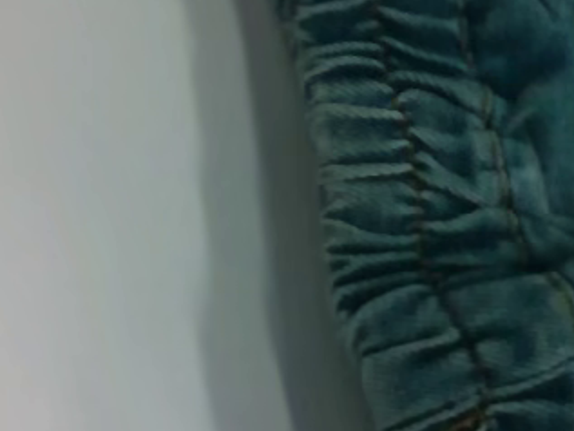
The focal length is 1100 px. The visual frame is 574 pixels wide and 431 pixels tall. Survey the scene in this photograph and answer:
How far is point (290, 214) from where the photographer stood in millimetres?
211

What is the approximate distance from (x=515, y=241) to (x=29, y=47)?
0.311 ft

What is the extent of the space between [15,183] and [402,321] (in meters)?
0.07

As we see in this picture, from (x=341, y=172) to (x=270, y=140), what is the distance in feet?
0.07

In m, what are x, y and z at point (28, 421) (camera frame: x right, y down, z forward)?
(-0.040, 0.032, 0.173)

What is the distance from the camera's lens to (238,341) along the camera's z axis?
0.646 ft

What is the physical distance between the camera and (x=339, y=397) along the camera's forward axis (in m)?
0.20

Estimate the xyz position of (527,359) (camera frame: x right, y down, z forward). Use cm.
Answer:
(4.4, 2.6, 19.8)

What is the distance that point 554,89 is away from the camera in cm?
23.6

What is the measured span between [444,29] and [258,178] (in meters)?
0.05

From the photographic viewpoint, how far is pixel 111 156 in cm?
19.4

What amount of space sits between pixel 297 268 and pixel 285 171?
20 mm

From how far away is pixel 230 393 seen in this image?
19.3 cm

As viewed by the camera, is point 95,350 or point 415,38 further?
point 415,38

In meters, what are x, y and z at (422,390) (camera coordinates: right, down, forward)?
(0.024, 0.031, 0.192)

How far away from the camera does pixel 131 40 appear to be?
204 millimetres

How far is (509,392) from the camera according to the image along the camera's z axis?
0.20m

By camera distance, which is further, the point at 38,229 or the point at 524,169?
the point at 524,169

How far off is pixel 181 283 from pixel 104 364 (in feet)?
0.07

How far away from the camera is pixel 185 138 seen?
0.668 ft
